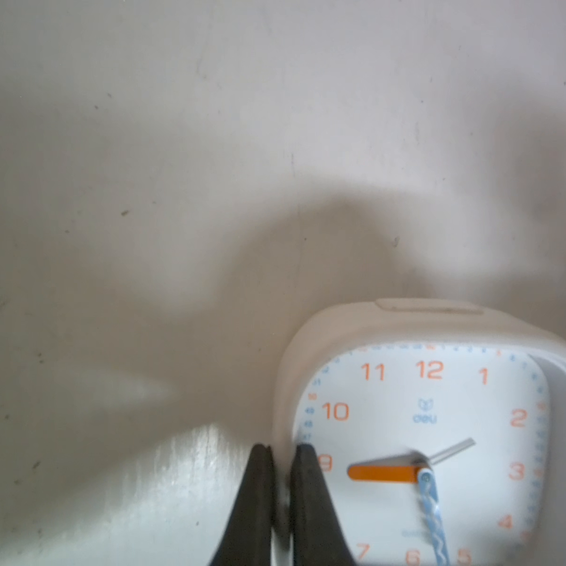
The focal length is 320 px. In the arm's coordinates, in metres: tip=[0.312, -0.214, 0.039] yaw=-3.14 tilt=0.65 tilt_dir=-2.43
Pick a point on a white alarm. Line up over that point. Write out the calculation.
White alarm: at (450, 411)
Where the gripper would land: (251, 424)
Offset right in the image ≈ 0.059 m
Offset up in the image ≈ 0.006 m
Image right, in the arm's axes = (cos(yaw), sin(yaw)) = (cos(-3.14), sin(-3.14)) = (-1.000, -0.002)
Image up, in the arm's axes = (-sin(yaw), cos(yaw)) = (0.002, -1.000)
Move = offset right × image right + offset up × image up = 0.059 × (-1.000, -0.002) + 0.006 × (0.002, -1.000) = (-0.059, -0.006) m
Target = tip + move = (0.312, -0.214) + (-0.059, -0.006) = (0.253, -0.220) m
Length of the move = √((-0.059)² + (-0.006)²) = 0.059 m
Lined up already (within 0.02 m)? 0.059 ≥ 0.02, so no
